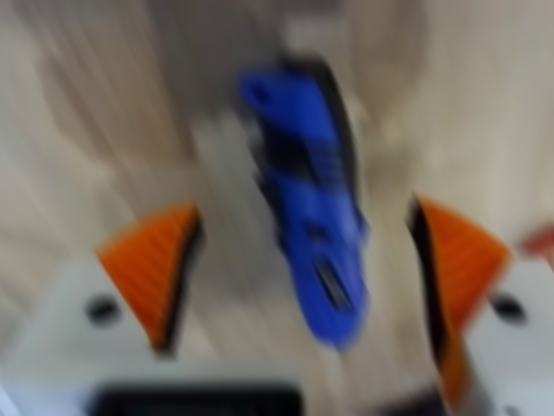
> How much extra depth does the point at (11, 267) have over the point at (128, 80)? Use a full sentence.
Relative to the camera, the point at (11, 267) is deeper than the point at (128, 80) by 4.6 cm.
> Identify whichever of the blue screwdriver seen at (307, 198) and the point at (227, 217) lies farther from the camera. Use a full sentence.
Ranking the blue screwdriver seen at (307, 198) and the point at (227, 217) by depth, the farther comes out as the point at (227, 217).
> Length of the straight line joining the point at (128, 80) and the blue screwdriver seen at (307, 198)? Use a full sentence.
Going straight from the point at (128, 80) to the blue screwdriver seen at (307, 198) covers 10.4 cm.
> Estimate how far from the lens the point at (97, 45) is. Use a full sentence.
Looking through the camera, the point at (97, 45) is about 18.9 cm away.
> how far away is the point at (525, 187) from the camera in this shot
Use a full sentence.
In camera coordinates, the point at (525, 187) has a depth of 31.2 cm.
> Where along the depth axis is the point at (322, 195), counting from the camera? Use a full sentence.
From the viewpoint of this photo, the point at (322, 195) is 22.1 cm away.
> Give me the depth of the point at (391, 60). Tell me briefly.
The camera depth at the point at (391, 60) is 22.5 cm.
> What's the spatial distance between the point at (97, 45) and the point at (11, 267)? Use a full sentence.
The point at (11, 267) lies at a distance from the point at (97, 45) of about 13.9 cm.
